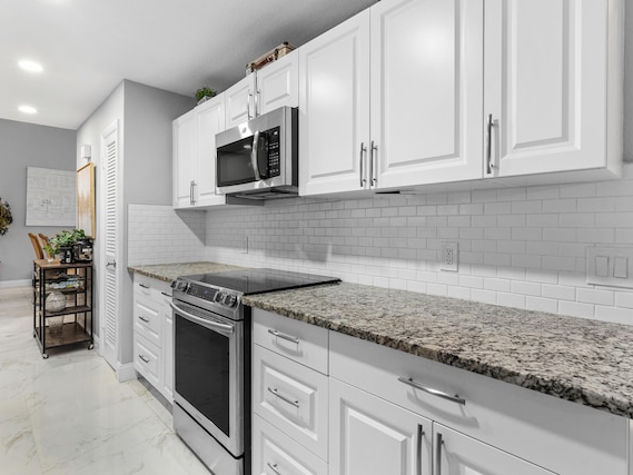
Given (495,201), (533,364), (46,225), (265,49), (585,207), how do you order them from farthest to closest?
(46,225), (265,49), (495,201), (585,207), (533,364)

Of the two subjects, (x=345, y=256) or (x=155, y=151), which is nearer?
(x=345, y=256)

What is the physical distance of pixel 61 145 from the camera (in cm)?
676

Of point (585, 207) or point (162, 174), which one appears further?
point (162, 174)

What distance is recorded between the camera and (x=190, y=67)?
2.71 meters

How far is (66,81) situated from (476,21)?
3300mm

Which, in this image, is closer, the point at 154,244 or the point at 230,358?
the point at 230,358

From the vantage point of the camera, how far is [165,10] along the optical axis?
2044 millimetres

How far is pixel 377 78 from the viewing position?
1.53 meters

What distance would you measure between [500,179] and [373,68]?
720mm

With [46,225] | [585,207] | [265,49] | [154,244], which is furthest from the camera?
[46,225]

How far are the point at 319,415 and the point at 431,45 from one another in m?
1.41

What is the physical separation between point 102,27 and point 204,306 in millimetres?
1836

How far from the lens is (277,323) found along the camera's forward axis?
1498mm

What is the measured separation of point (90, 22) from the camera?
2179 mm

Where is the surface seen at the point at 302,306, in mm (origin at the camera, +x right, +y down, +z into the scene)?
(-57, 270, 1426)

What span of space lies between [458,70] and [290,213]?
4.76 feet

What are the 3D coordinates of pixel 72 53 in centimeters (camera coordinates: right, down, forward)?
(-173, -130, 258)

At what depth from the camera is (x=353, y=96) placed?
164 centimetres

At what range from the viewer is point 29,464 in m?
1.87

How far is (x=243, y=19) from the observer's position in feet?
6.91

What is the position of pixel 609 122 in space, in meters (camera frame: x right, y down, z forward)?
(0.80, -0.31, 0.99)

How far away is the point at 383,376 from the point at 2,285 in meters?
7.67
